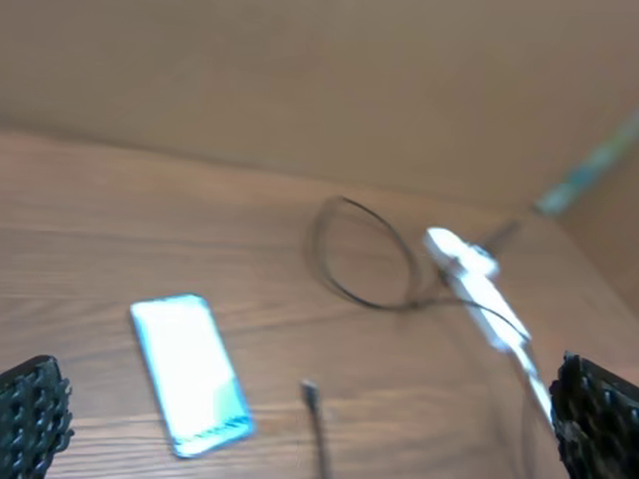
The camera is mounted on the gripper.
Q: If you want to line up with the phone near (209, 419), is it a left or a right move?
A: Left, as far as I can tell.
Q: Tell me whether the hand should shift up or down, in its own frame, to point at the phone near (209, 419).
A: Move down.
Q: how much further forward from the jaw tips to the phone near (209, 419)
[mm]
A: About 237 millimetres.
